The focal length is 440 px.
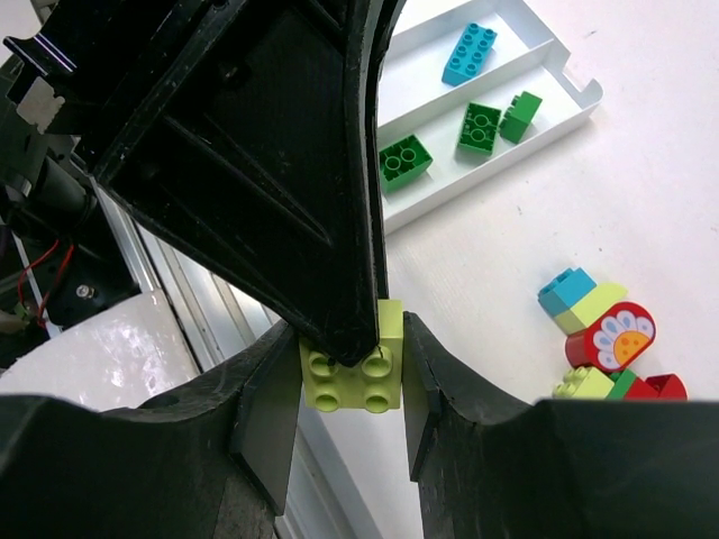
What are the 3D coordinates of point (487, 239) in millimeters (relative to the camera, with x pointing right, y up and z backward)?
(103, 23, -387)

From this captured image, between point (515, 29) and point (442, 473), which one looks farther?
point (515, 29)

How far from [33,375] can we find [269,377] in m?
0.35

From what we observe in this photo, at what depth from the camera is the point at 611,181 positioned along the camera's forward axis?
0.41m

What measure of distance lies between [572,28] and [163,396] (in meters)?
0.54

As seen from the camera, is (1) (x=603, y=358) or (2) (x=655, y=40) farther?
(2) (x=655, y=40)

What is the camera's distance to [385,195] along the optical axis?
0.39 m

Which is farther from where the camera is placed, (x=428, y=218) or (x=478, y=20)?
(x=478, y=20)

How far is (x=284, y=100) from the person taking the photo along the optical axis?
9.9cm

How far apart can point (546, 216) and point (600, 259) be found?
0.195 feet

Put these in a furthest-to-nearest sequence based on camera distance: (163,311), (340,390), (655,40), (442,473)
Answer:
1. (655,40)
2. (163,311)
3. (340,390)
4. (442,473)

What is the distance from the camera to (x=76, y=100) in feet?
0.30

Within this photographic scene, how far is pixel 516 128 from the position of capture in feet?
1.31

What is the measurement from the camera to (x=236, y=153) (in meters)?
0.10

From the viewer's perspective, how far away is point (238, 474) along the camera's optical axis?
0.247ft

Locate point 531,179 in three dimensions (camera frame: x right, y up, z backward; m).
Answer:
(0.150, 0.081, -0.406)

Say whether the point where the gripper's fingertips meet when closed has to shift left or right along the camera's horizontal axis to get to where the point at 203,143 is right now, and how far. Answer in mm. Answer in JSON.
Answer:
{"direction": "left", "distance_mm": 32}

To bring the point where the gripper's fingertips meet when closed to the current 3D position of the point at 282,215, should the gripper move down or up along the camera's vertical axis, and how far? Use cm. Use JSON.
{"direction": "up", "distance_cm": 3.2}

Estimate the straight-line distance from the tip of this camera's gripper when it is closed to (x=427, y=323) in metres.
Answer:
0.22

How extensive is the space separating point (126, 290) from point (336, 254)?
0.31m

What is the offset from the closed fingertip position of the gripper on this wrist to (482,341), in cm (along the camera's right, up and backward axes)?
(9.8, -4.3, -21.0)

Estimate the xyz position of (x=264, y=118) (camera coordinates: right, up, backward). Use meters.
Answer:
(-0.024, 0.034, -0.101)

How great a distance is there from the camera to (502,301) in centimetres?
37.0

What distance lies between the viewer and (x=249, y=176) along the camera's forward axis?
10.5 centimetres

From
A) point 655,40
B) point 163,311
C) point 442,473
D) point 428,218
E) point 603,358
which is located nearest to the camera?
point 442,473

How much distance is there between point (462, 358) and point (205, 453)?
1.031 ft

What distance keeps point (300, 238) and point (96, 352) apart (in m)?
0.31
